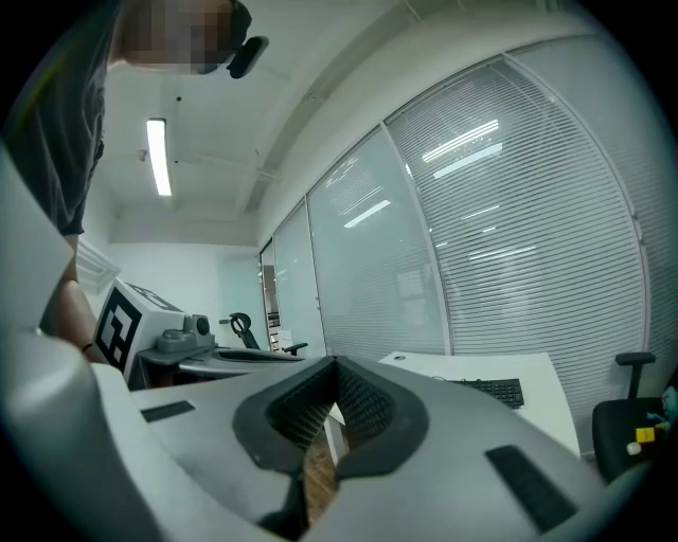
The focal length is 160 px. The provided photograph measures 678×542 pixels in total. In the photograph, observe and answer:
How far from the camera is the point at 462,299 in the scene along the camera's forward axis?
64.4 centimetres

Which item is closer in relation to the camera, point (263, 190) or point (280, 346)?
point (280, 346)

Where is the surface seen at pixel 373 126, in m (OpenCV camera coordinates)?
(0.256, -1.099, 0.959)

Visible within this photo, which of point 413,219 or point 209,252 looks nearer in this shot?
point 413,219

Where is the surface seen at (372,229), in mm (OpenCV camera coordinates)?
(218, -278, 1035)

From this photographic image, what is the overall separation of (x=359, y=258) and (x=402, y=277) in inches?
13.46

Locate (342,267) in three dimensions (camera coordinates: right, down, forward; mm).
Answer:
(23, -27, 1236)

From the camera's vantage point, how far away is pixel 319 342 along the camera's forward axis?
4.751ft

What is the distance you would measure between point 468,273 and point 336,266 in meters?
0.913

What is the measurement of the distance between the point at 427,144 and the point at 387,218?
51.6cm

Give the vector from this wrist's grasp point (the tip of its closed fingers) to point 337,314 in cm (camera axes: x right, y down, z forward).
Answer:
(-1.2, 30.8, 116.9)

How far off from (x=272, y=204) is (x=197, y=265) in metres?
1.781

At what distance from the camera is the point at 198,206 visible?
2503mm

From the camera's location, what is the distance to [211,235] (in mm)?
2559

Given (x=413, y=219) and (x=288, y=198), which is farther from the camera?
(x=288, y=198)

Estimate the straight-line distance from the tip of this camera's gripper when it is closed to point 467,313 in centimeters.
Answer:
81.2

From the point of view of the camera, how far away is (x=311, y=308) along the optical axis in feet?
5.039

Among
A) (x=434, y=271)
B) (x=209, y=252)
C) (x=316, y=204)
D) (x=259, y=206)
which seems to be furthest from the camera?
(x=259, y=206)

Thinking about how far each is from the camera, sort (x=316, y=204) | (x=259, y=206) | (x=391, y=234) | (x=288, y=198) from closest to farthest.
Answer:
(x=391, y=234) → (x=316, y=204) → (x=288, y=198) → (x=259, y=206)

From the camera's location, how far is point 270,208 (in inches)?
96.51

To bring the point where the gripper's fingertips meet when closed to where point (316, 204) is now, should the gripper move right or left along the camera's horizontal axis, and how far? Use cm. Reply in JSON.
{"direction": "left", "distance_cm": 22.8}

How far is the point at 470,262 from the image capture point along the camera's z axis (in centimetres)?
61.6

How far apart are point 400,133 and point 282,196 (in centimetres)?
177.8

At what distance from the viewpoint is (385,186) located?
95.4 centimetres

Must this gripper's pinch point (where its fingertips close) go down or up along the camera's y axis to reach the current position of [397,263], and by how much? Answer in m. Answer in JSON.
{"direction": "up", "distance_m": 0.098}

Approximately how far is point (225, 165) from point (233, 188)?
612mm

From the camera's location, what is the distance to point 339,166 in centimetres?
127.5
